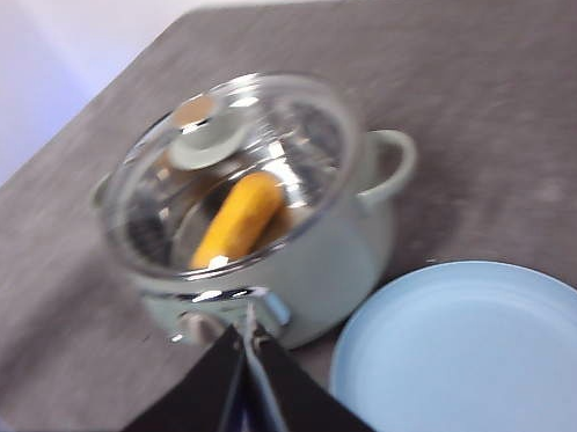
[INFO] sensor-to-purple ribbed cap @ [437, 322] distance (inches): Can't see any purple ribbed cap
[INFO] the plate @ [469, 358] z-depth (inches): 15.4
